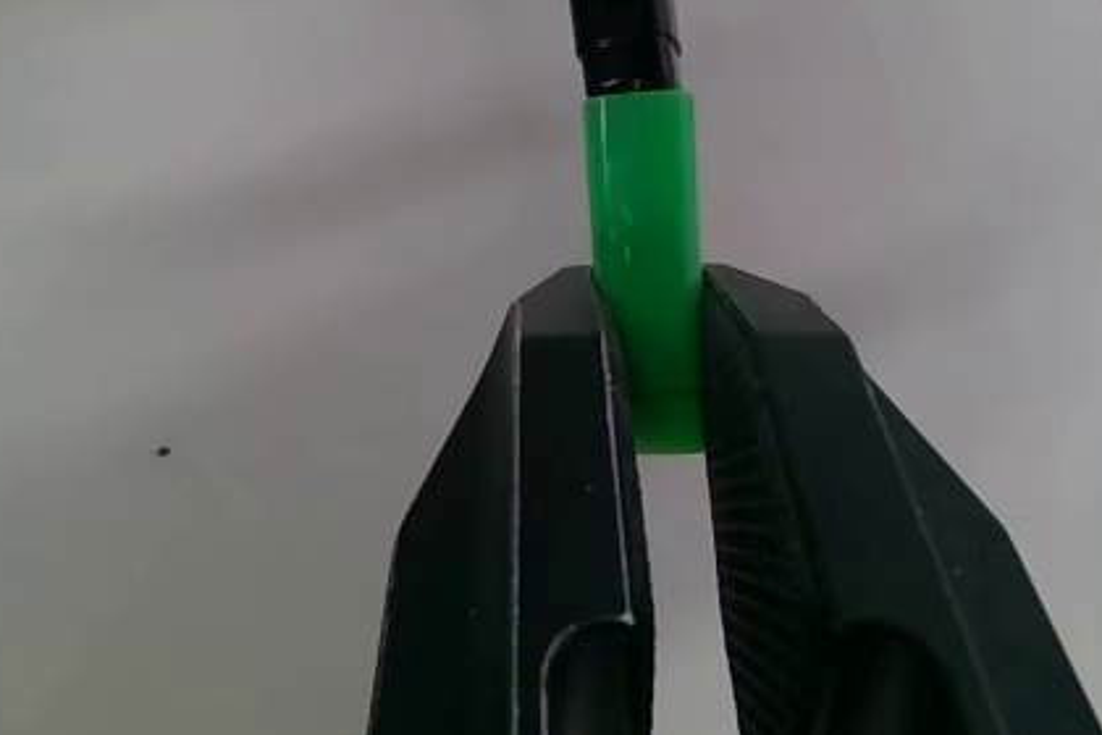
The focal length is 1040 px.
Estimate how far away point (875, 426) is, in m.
0.069
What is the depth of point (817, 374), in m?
0.073
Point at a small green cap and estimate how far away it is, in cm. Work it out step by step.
Location: (644, 253)
Edges: (639, 92), (656, 451)
Size in pixels = sqrt((656 - 639)^2 + (451 - 92)^2) = 359 px
True size ≈ 3.3 cm
Depth = focal length * true size / size in pixels = 1040 * 3.3 / 359 = 9.6 cm
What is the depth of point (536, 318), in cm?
8.3
